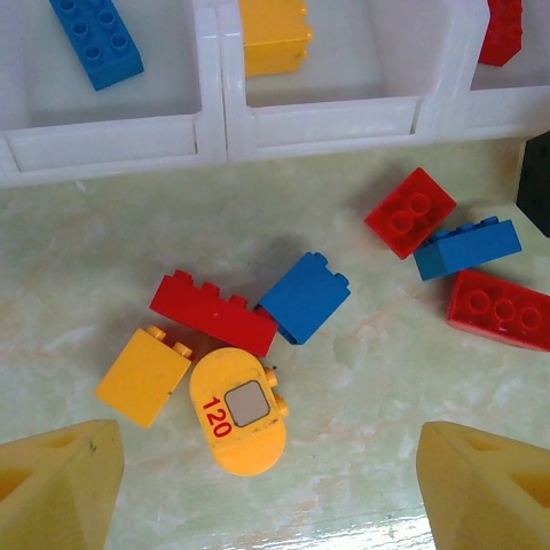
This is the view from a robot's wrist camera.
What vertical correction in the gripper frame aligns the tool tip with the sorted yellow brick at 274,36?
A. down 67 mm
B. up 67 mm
B.
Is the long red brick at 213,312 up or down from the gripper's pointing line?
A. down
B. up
A.
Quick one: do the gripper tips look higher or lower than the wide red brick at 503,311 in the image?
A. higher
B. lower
B.
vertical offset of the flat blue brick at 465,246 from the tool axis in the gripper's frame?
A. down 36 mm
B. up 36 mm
A.
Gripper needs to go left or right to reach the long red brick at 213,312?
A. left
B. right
A.
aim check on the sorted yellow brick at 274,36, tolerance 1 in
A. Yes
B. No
B.
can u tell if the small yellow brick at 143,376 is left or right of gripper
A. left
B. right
A.
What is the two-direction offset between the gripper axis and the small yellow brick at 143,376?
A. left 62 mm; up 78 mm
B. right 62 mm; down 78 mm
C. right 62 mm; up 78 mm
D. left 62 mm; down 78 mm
D.
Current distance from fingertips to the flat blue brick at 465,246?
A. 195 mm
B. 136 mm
A.
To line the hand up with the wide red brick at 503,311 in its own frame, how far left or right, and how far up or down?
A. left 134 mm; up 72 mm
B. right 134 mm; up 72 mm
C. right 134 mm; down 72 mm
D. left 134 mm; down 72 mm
C.
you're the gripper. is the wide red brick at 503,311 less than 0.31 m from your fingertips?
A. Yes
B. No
A.
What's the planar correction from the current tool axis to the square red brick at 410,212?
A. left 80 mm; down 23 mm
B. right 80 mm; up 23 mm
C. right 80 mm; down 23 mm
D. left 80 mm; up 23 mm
C.
